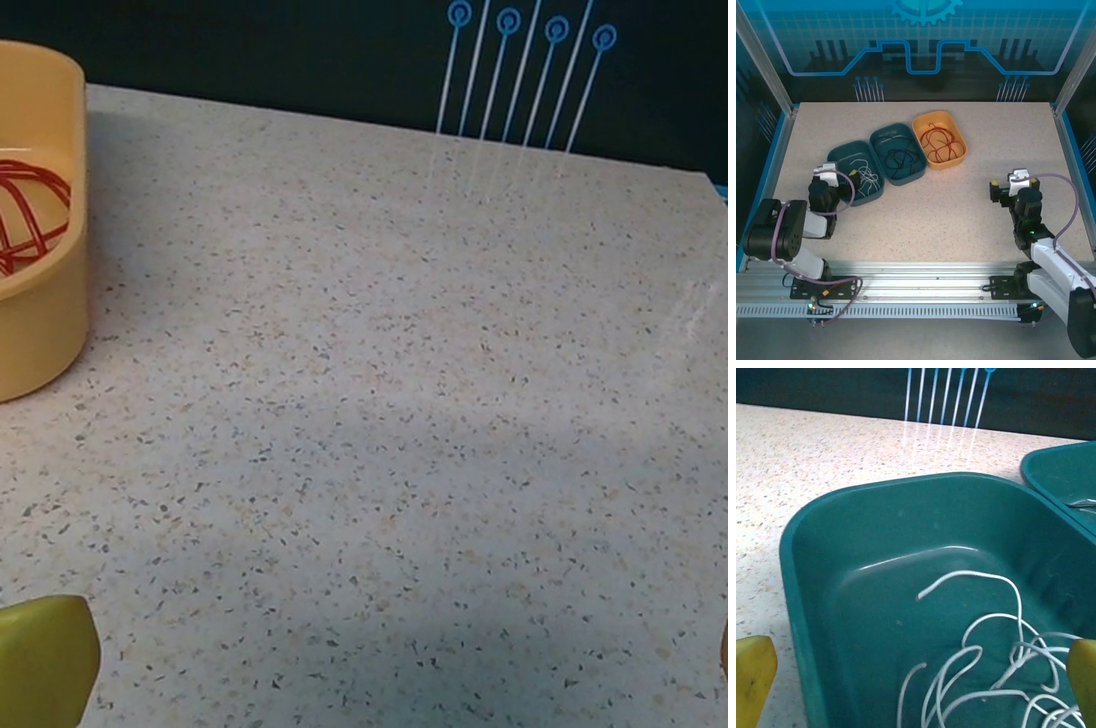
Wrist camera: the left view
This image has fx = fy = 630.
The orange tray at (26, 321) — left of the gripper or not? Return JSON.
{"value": true}

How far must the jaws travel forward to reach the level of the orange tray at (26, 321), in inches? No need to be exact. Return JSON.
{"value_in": 6}

